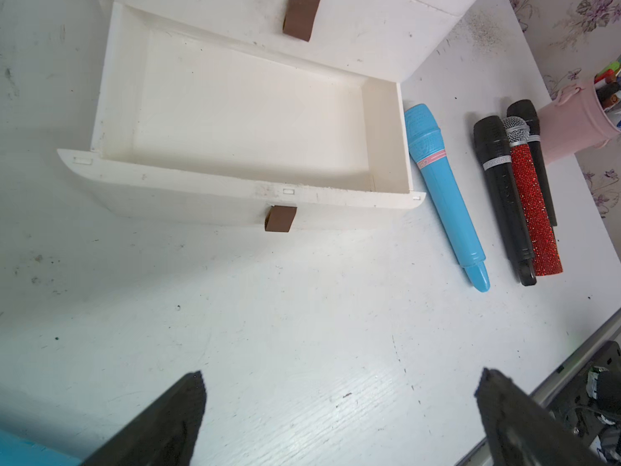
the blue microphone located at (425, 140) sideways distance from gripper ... 10 cm right
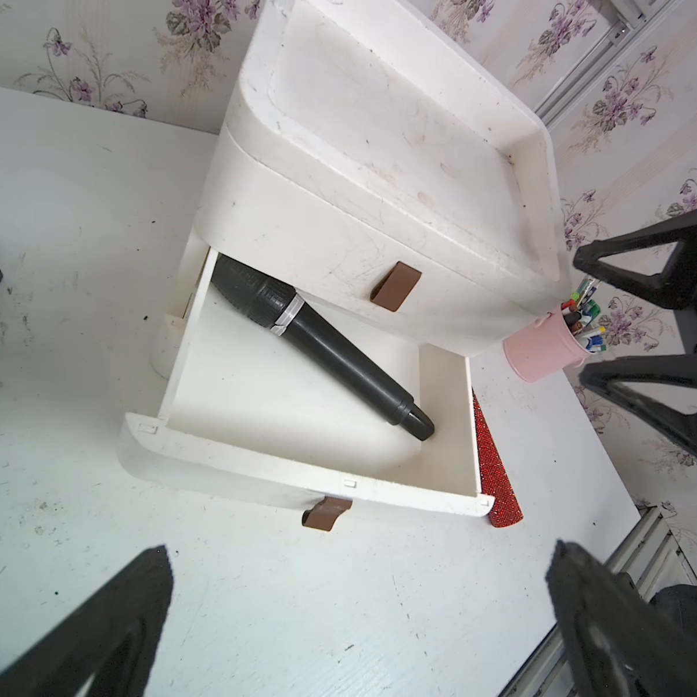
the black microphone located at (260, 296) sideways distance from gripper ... 8 cm left
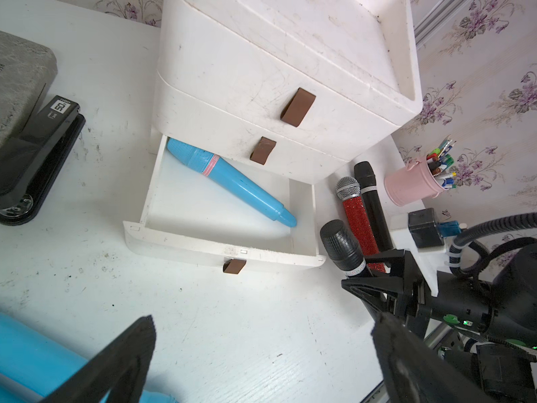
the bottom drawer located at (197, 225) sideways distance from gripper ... 10 cm left
